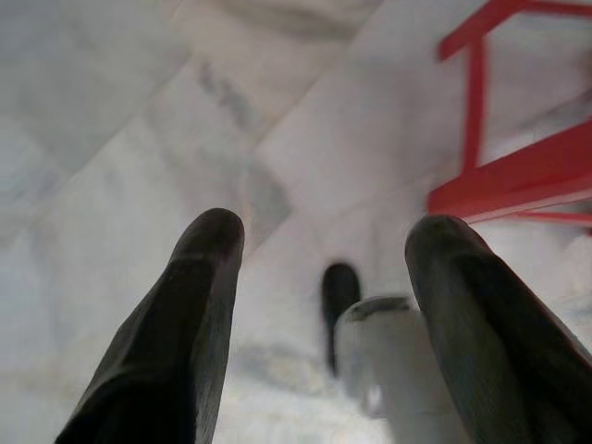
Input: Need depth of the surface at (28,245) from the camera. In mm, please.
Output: The z-distance from the camera to the surface at (28,245) is 676 mm.
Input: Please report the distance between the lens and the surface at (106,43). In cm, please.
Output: Seen from the camera, the surface at (106,43) lies at a depth of 77.0 cm.
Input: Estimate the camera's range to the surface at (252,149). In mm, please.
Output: The range from the camera to the surface at (252,149) is 676 mm.
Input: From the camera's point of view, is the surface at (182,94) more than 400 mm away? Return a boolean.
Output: true
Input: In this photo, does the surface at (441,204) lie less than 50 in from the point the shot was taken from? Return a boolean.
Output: true
